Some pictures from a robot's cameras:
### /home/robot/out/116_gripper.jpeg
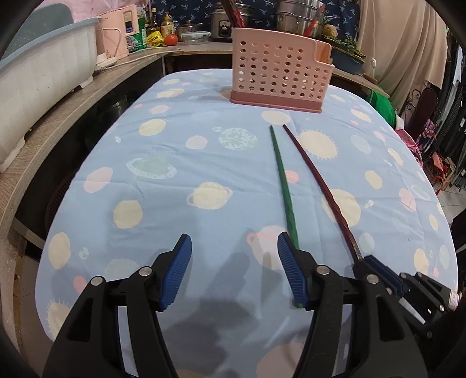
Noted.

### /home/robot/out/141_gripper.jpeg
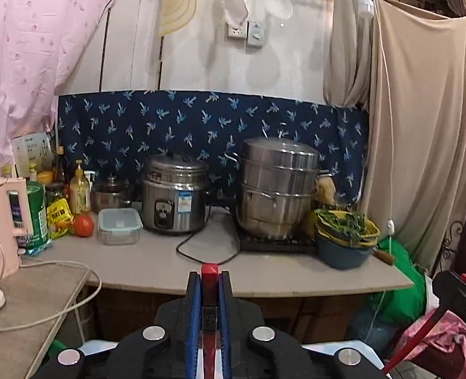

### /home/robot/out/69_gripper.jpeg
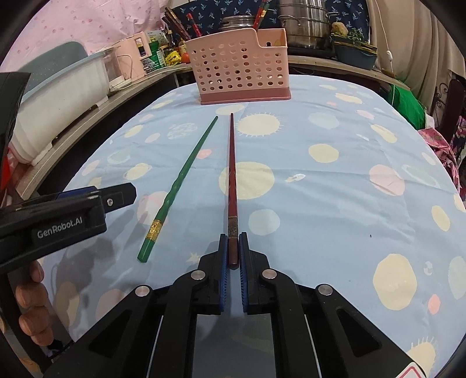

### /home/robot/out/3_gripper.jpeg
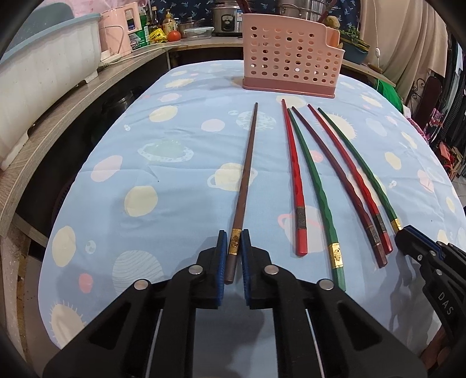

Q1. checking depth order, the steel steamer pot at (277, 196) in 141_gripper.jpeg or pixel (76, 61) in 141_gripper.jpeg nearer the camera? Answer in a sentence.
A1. The steel steamer pot at (277, 196) in 141_gripper.jpeg is closer to the camera.

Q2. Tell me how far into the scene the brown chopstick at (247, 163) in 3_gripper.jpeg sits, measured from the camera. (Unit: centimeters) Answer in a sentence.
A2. I'd estimate 17.2 cm.

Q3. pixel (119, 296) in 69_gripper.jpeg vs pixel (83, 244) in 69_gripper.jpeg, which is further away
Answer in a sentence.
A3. It would be pixel (83, 244) in 69_gripper.jpeg.

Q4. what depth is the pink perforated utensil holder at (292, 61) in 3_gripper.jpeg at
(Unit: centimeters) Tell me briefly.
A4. 23.4 cm from the camera.

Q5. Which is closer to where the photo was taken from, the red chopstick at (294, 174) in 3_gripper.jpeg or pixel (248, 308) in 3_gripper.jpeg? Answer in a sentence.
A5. It's pixel (248, 308) in 3_gripper.jpeg.

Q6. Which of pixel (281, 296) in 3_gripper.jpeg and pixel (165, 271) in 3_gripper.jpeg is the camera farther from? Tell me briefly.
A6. Farther: pixel (165, 271) in 3_gripper.jpeg

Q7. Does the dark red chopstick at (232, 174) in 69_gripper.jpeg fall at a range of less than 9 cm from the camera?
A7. no

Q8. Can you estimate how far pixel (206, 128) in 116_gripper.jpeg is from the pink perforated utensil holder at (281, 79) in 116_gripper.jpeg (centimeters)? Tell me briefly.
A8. About 15.8 cm.

